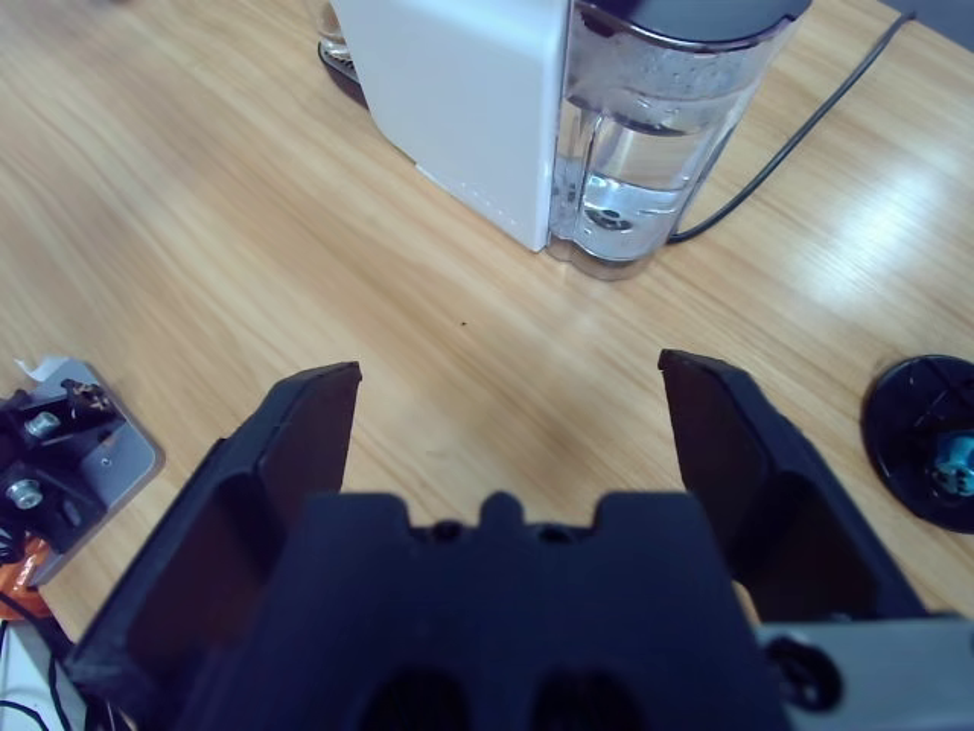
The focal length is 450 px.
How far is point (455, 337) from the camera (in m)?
0.310
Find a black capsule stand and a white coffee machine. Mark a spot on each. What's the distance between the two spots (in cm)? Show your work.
Black capsule stand: pixel (919, 421), depth ≈ 26.9 cm
White coffee machine: pixel (455, 92), depth ≈ 25.1 cm
Gap in the image plane ≈ 33.5 cm
Depth gap = 26.9 - 25.1 = 1.8 cm
Distance = √(gap in the image plane² + depth gap²) = √(33.5² + 1.8²) = 33.5 cm
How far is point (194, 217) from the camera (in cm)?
34.9
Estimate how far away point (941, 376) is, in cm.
27.7
